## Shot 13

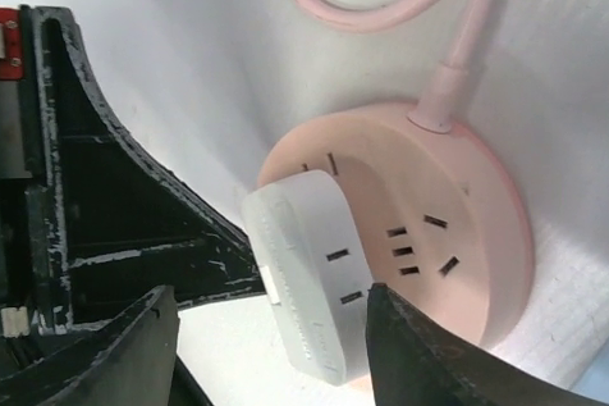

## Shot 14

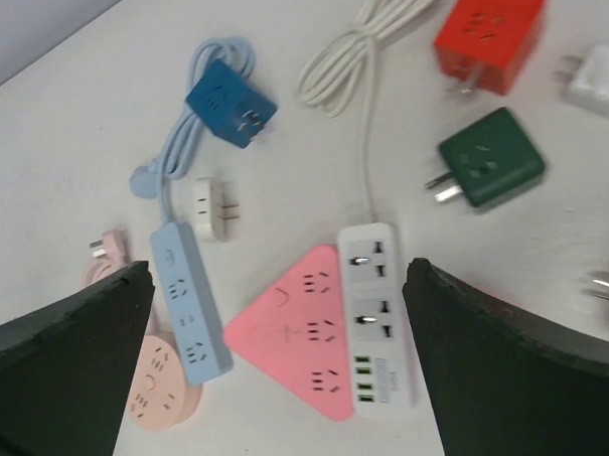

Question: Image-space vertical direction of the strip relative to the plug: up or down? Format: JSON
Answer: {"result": "down"}

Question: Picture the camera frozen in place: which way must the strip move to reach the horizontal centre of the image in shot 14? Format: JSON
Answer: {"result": "right"}

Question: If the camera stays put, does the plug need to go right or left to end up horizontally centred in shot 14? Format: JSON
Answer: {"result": "right"}

